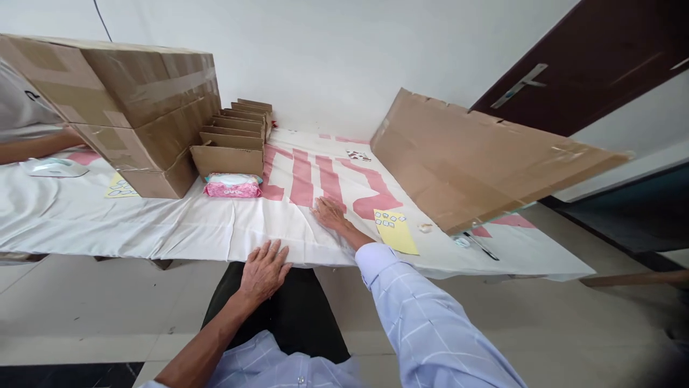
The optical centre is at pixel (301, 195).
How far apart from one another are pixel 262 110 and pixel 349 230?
851mm

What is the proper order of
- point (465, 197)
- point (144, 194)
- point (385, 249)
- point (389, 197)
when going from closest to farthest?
point (385, 249) → point (144, 194) → point (465, 197) → point (389, 197)

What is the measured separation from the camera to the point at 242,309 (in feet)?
1.054

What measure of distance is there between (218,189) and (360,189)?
0.555m

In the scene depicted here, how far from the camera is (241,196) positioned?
57.8 centimetres

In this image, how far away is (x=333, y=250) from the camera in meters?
0.487

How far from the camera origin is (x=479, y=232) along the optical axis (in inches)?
25.94

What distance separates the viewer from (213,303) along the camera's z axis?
1.480 feet

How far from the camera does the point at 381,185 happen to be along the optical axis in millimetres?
779

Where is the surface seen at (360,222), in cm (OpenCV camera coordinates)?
(20.6, 12.4, 59.2)

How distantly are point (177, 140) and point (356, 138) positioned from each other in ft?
3.681

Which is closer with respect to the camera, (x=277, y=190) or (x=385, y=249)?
(x=385, y=249)

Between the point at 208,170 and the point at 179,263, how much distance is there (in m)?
0.693

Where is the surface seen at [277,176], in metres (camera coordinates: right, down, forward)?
(-0.102, -0.107, 0.721)

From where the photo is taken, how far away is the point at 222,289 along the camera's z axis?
1.514 ft

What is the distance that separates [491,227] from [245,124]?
1.149m

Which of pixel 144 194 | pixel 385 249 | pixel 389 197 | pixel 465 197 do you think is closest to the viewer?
pixel 385 249

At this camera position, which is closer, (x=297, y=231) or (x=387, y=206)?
(x=297, y=231)

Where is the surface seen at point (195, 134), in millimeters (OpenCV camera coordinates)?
(-359, -268, 572)

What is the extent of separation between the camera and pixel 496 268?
1.804 feet

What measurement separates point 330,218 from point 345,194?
23.4 cm

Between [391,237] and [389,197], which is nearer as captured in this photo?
[391,237]

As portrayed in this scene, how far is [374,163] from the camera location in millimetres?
956
